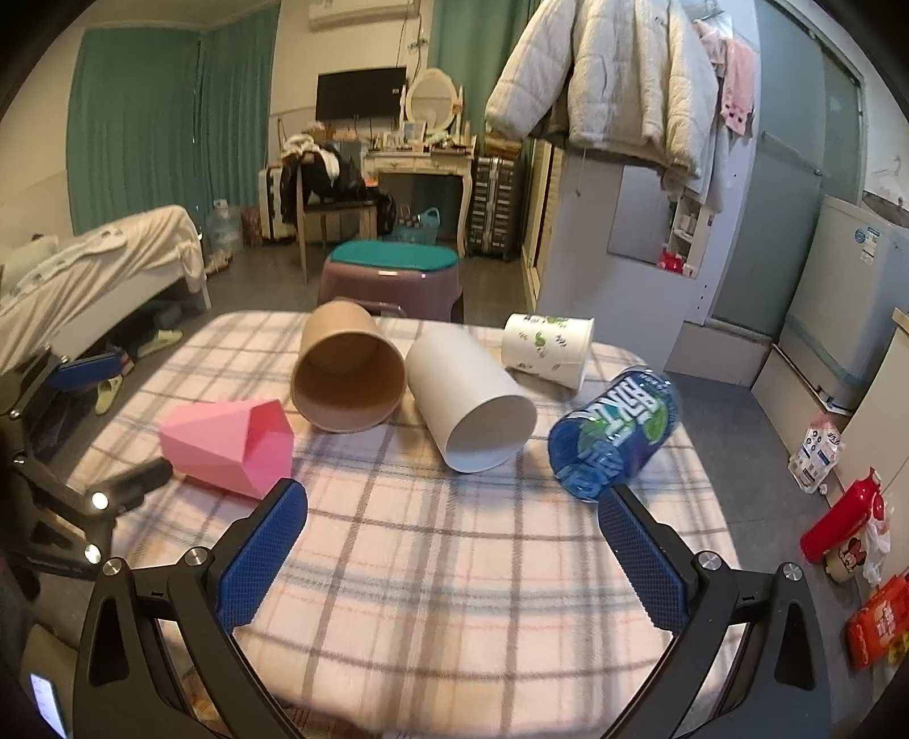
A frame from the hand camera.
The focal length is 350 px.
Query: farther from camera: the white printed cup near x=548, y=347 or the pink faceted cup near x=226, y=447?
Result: The white printed cup is farther.
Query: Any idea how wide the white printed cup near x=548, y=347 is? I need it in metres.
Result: About 0.058 m across.
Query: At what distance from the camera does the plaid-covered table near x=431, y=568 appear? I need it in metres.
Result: I'd say 0.185 m.
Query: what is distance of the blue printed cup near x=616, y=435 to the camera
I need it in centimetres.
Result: Looks like 19.4 cm.
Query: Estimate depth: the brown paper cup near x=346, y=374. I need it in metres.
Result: Maybe 0.325 m.
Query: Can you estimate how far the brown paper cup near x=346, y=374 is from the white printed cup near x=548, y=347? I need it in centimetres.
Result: ~19.0 cm
